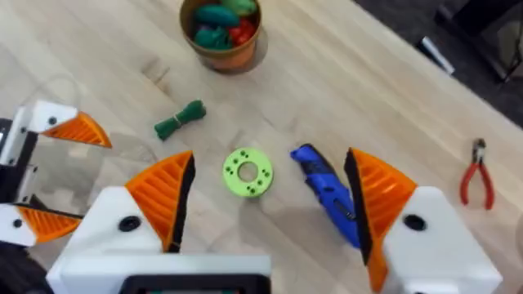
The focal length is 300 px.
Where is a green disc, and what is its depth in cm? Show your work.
Pixel: (246, 189)
Edges: (223, 172), (272, 172)
Apparent span = 272 - 223 = 49 px
Physical span: about 8.6 cm
Distance = focal length * physical span / apparent span = 300 * 8.6 / 49 = 52.7 cm
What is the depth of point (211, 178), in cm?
54.5
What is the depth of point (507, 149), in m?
0.572
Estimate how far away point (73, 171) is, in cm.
54.0
